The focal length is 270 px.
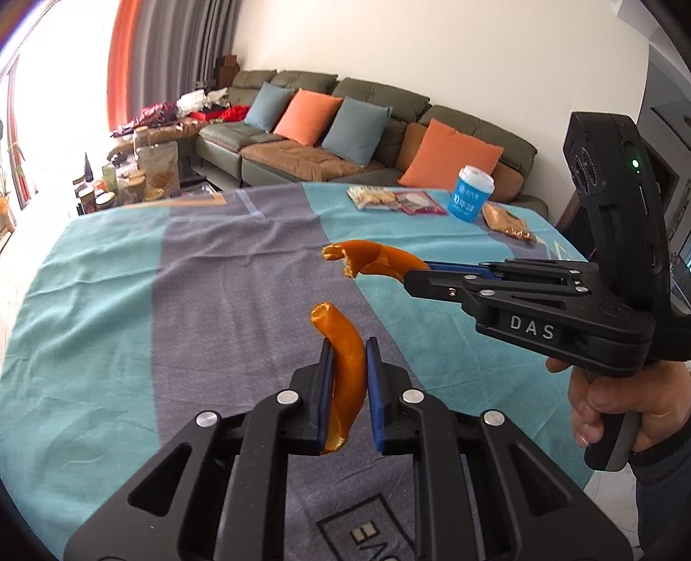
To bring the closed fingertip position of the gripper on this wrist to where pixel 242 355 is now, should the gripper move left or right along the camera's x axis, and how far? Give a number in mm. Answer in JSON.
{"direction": "left", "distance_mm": 66}

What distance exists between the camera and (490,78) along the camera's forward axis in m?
1.103

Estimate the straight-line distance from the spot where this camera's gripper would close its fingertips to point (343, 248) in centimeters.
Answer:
5.6

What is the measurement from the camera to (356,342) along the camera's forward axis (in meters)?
0.106

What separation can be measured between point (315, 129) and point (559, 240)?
5.140ft

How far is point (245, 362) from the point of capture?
5.89 inches

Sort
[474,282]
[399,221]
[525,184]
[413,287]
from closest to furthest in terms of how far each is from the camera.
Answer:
[474,282] → [413,287] → [399,221] → [525,184]

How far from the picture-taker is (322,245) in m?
0.251

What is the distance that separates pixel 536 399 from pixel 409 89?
1946 millimetres

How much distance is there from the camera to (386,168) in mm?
1466

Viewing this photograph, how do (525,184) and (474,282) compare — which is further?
(525,184)

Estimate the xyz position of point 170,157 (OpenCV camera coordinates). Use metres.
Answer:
(-0.665, -0.453, 0.751)

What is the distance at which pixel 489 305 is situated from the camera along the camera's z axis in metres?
0.102

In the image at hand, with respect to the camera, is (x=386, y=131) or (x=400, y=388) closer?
(x=400, y=388)

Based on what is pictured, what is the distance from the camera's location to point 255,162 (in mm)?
1375

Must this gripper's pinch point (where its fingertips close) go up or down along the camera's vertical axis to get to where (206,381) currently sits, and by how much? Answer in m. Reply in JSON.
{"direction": "down", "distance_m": 0.026}

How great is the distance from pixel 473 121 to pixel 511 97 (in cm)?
33.7

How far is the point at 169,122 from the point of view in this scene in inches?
67.19

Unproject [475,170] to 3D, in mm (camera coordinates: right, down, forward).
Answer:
(194, -165, 347)

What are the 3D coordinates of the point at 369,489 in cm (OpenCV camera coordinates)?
(1.1, 11.1, 10.7)

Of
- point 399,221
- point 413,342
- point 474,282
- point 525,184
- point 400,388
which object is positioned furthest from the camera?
point 525,184

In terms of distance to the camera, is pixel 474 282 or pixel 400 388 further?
pixel 474 282

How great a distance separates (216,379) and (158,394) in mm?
40

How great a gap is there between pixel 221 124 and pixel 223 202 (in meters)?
2.079

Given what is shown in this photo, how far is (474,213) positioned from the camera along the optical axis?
372 mm

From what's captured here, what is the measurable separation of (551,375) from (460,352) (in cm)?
11.1

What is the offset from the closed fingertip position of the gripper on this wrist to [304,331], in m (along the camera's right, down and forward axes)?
(-0.030, 0.001, 0.046)
